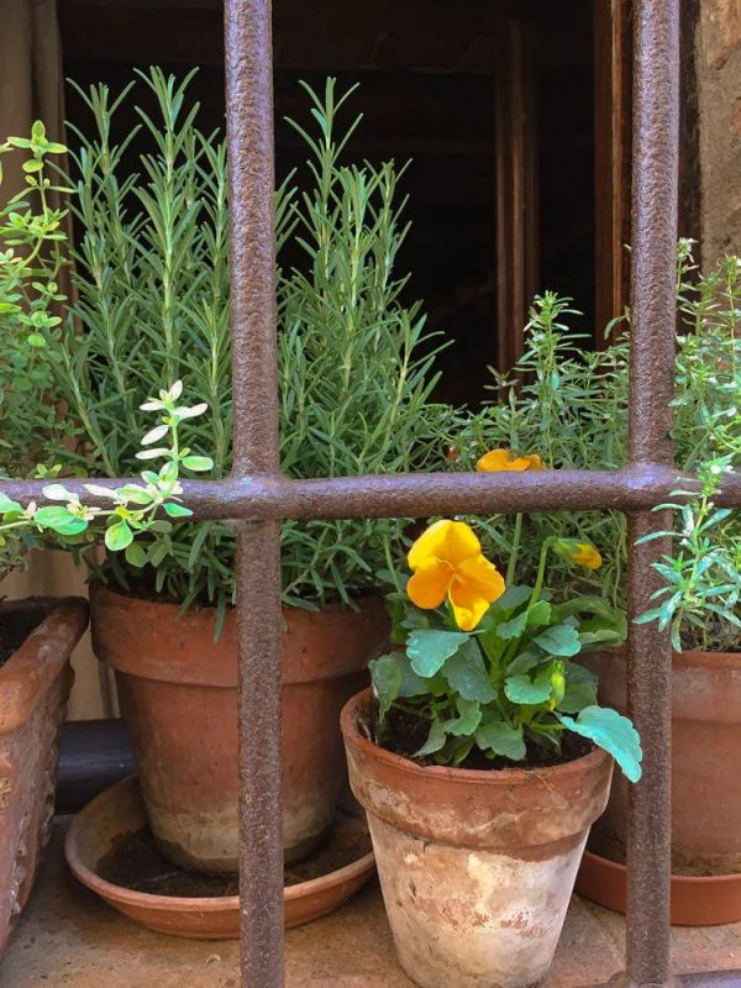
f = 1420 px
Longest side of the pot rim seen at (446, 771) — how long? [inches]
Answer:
5.4 inches
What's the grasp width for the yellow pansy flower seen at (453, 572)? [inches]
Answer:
2.1 inches
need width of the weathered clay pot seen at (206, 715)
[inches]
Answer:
6.4 inches
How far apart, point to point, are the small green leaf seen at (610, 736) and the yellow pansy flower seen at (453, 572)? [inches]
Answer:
4.5 inches
